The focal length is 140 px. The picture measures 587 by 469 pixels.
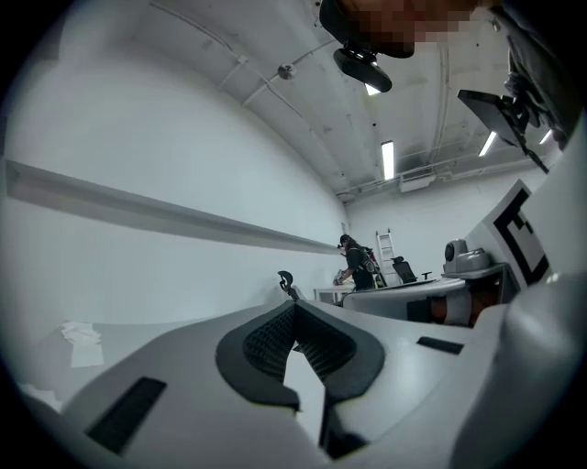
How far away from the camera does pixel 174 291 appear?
0.693m

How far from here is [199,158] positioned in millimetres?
838

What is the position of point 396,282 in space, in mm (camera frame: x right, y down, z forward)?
(2682, 1269, 3034)

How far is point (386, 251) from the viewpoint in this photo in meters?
3.368

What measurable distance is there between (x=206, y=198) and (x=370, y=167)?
135.79 inches

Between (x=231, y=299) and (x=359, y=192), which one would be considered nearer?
(x=231, y=299)

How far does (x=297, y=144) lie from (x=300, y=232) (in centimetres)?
152.4

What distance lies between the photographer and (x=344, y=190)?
11.595 feet

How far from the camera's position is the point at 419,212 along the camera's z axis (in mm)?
2968

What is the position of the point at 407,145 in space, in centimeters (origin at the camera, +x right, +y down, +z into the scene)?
(248.2, -195.9, 220.3)

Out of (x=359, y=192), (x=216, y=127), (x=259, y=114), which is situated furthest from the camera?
(x=359, y=192)

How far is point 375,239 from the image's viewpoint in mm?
3625

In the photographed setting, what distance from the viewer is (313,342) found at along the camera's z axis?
0.254 ft

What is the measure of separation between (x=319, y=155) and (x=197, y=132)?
2094mm

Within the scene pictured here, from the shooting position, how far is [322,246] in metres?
2.518

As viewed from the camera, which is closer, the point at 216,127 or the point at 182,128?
the point at 182,128

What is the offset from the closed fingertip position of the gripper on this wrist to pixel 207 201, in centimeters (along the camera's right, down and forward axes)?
(-61.5, -28.8, 75.8)

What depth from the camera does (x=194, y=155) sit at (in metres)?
0.809

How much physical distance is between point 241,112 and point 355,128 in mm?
1882

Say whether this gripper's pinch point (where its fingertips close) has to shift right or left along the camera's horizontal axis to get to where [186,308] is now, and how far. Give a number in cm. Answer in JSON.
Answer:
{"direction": "left", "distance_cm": 73.1}

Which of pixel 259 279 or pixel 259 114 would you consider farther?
pixel 259 114

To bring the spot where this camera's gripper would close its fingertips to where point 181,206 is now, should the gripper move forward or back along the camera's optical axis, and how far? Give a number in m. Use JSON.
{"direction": "forward", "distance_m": 0.604}

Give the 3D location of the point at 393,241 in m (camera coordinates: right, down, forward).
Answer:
(2.708, 0.194, 3.325)

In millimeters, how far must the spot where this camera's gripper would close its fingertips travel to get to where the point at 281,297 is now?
1526

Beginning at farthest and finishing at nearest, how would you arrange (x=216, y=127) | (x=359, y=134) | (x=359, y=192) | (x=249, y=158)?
(x=359, y=192)
(x=359, y=134)
(x=249, y=158)
(x=216, y=127)

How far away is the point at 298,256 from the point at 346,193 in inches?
107.71

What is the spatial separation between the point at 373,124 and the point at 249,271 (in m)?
2.994
